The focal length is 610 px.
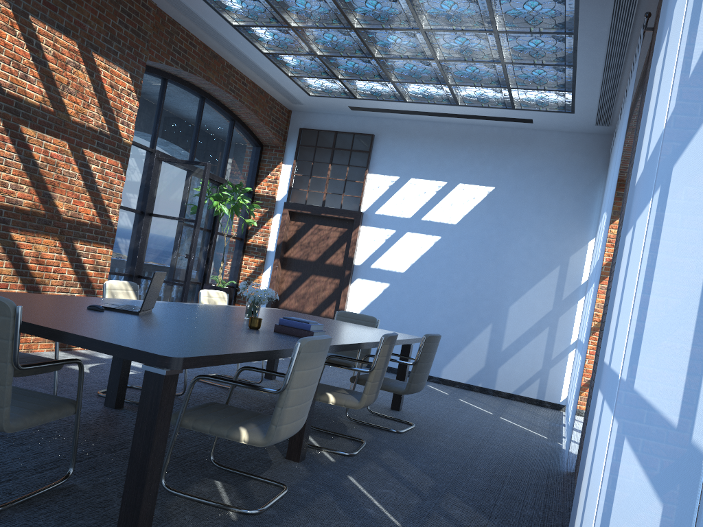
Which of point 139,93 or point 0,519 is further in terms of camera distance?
point 139,93

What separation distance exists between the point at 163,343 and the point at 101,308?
1.05 metres

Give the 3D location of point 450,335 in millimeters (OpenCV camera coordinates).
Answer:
(1499, 722, 9258)

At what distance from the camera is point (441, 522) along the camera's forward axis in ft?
11.2

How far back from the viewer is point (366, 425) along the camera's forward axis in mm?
5501

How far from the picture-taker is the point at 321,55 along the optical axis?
25.0 ft

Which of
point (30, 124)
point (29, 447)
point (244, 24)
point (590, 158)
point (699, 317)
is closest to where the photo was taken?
point (699, 317)

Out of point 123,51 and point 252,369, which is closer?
point 252,369

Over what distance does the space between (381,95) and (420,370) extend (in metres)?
4.83

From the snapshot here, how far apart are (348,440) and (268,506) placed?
1.78 m

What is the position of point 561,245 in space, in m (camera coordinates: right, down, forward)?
(3.04, -0.61, 8.81)

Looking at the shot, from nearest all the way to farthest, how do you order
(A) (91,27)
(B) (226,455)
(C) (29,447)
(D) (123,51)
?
(C) (29,447), (B) (226,455), (A) (91,27), (D) (123,51)

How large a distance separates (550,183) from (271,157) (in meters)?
4.59

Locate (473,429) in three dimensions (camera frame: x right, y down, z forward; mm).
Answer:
(1239, 1446, 6187)

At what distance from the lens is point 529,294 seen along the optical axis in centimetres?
891

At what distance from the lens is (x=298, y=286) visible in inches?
402

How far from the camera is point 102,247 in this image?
267 inches

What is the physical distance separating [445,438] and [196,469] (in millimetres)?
2711

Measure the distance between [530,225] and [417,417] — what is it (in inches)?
157

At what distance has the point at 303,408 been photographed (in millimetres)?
3264

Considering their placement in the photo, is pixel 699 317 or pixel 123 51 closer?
pixel 699 317

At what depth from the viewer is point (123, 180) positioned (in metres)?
6.91

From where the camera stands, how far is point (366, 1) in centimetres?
601
